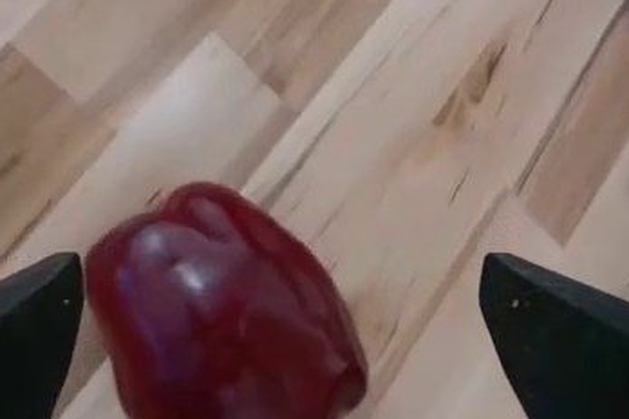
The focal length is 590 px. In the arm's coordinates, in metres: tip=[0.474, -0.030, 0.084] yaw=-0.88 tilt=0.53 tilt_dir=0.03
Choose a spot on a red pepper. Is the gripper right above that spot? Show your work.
Red pepper: pixel (217, 304)
Spot straight below the gripper: (220, 266)
Error right in the image ≈ -0.001 m
Error up in the image ≈ -0.009 m
Image right, in the arm's axes = (cos(yaw), sin(yaw)) = (cos(-0.88), sin(-0.88)) = (0.637, -0.771)
Image up, in the arm's axes = (-sin(yaw), cos(yaw)) = (0.771, 0.637)
Move = error right × image right + error up × image up = -0.001 × (0.637, -0.771) + (-0.009) × (0.771, 0.637) = (-0.008, -0.005) m
Target = tip + move = (0.474, -0.030) + (-0.008, -0.005) = (0.466, -0.035) m
Length of the move = √((-0.008)² + (-0.005)²) = 0.009 m
Lined up (within 0.02 m)? 0.009 < 0.02, so yes
